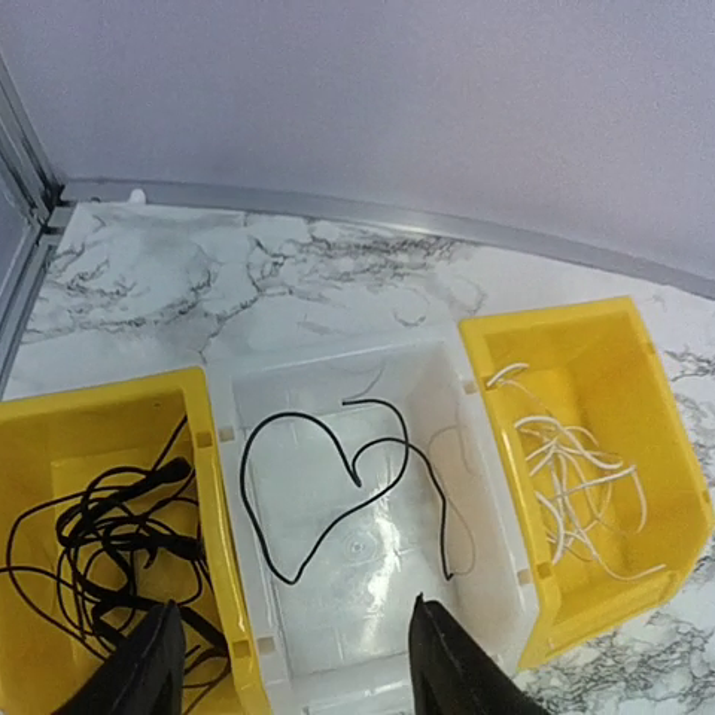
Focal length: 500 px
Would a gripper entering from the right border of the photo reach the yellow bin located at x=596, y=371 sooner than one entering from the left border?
yes
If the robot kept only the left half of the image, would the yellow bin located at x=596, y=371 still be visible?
no
